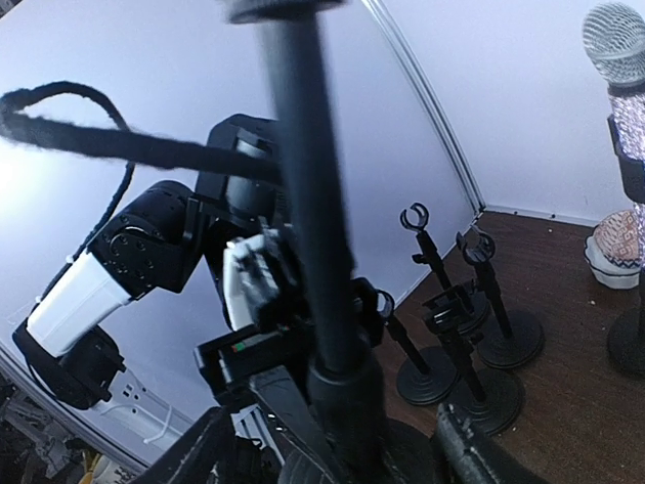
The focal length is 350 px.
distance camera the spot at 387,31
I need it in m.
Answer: 0.648
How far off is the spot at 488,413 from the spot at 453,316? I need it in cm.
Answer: 19.8
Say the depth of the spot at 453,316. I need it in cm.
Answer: 32.7
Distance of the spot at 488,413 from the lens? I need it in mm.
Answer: 396
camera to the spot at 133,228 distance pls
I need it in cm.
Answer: 20.1
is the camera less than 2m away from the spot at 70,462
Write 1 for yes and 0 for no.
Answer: 1
